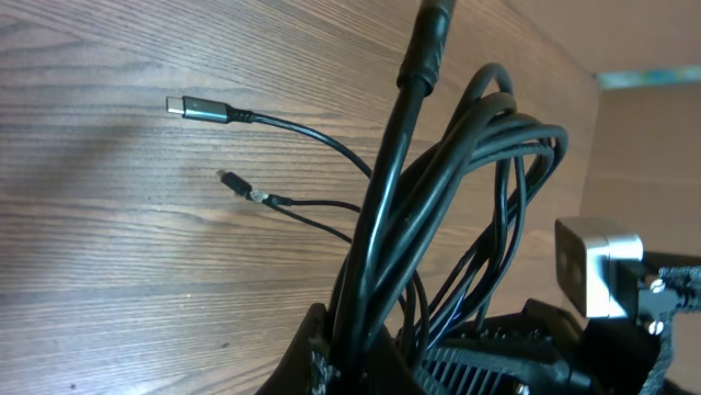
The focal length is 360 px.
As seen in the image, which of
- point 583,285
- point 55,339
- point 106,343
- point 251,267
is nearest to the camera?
point 583,285

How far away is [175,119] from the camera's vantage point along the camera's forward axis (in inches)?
12.17

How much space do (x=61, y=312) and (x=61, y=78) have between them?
18.0cm

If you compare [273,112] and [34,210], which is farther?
[273,112]

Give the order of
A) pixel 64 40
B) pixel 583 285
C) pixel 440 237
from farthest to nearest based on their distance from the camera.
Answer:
pixel 440 237 → pixel 64 40 → pixel 583 285

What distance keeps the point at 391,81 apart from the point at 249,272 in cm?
28.7

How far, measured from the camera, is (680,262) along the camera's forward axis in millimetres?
150

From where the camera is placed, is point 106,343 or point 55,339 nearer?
point 55,339

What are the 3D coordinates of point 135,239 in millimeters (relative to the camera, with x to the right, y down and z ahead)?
(-185, 35, 303)

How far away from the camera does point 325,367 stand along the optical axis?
3.02 inches

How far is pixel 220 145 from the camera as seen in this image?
0.335 m

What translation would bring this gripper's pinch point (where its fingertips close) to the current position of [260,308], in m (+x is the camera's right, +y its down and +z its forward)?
(-0.098, 0.085, 0.288)

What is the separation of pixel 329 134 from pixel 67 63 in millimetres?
237

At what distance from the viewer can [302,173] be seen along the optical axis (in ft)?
1.289

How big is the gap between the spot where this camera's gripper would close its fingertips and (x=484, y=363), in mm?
111

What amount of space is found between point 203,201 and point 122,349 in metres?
0.145

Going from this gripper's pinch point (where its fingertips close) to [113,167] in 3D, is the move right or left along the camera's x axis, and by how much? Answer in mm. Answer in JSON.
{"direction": "left", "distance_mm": 192}

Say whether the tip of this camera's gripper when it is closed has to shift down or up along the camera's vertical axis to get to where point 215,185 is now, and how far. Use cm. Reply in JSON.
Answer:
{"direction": "up", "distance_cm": 4.5}

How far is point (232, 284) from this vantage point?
36.2 centimetres

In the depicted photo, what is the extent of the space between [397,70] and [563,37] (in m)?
0.435

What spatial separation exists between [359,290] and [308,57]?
1.147 ft

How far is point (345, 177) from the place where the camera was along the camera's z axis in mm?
429

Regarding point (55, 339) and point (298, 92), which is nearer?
point (55, 339)

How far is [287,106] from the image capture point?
0.371 meters

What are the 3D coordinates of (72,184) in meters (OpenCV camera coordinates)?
(-0.215, -0.010, 0.272)

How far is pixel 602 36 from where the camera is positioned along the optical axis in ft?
2.131

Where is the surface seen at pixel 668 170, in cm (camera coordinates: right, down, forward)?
(69.3, -6.0, 76.9)
